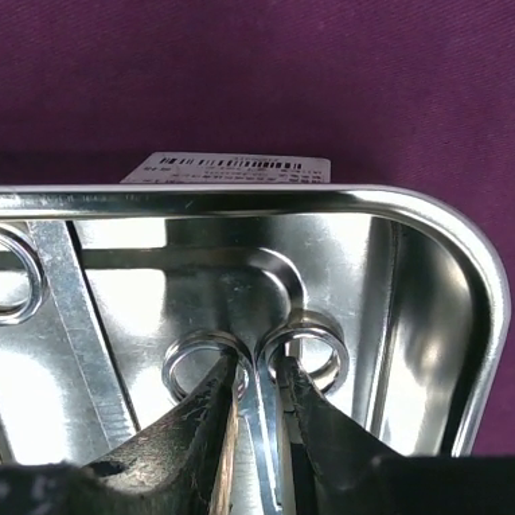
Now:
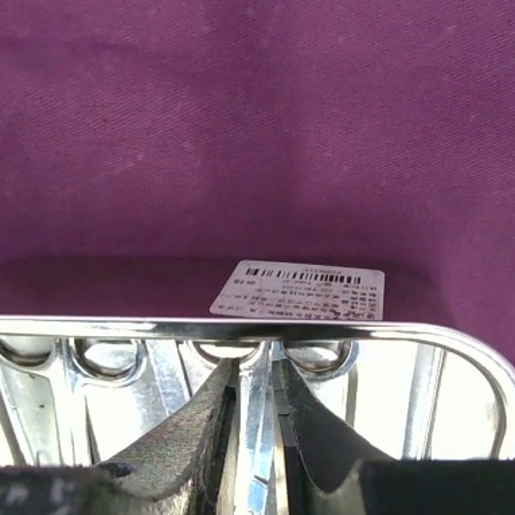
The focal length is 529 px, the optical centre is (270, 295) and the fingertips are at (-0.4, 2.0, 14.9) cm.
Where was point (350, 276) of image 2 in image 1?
[288, 162]
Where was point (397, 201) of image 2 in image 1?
[339, 52]
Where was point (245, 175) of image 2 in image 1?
[148, 17]
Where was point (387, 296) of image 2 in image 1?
[334, 179]
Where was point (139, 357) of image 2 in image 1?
[35, 289]
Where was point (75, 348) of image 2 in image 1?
out of view
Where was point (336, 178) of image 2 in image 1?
[262, 16]
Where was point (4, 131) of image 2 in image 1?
out of view
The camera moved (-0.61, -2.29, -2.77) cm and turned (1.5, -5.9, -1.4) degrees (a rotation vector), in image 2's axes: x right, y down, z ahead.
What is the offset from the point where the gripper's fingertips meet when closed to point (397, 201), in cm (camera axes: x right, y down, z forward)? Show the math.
Same point in image 1: (339, 52)
Lens distortion: small
With the camera's turn undone = (339, 52) rotated by (-1.5, 5.9, 1.4) degrees = (400, 66)
Parallax in y = 66 - 201 = -135 px
Pixels from centre = 66 - 295 = -229 px
Depth = (focal length · move down - pixels from centre · move ahead) / parallax = (529 · (-2.29) - (-229) · (-2.77)) / (-135) = (-1211.41 - 634.33) / (-135) = -1845.74 / (-135) = 13.7 cm
Right of the camera = (x - centre x) · depth / focal length = (397 - 270) · 13.7 / 529 = 3.3 cm
Down from the camera = (y - centre y) · depth / focal length = (201 - 295) · 13.7 / 529 = -2.4 cm
Offset = (right, down, depth) - fingertips = (3.3, -2.4, 13.7) - (-0.4, 2.0, 14.9) = (3.7, -4.4, -1.2) cm
Between the fingers? no
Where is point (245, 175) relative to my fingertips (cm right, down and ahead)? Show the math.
Same point in image 1: (148, 17)
Lens distortion: small
With the camera's turn undone = (148, 17) rotated by (-1.5, 5.9, 1.4) degrees = (212, 37)
Parallax in y = 37 - 175 = -138 px
Pixels from centre = 37 - 295 = -258 px
Depth = (focal length · move down - pixels from centre · move ahead) / parallax = (529 · (-2.29) - (-258) · (-2.77)) / (-138) = (-1211.41 - 714.66) / (-138) = -1926.07 / (-138) = 14.0 cm
Right of the camera = (x - centre x) · depth / focal length = (245 - 270) · 14.0 / 529 = -0.7 cm
Down from the camera = (y - centre y) · depth / focal length = (175 - 295) · 14.0 / 529 = -3.2 cm
Offset = (right, down, depth) - fingertips = (-0.7, -3.2, 14.0) - (-0.4, 2.0, 14.9) = (-0.3, -5.2, -0.9) cm
Between the fingers? no
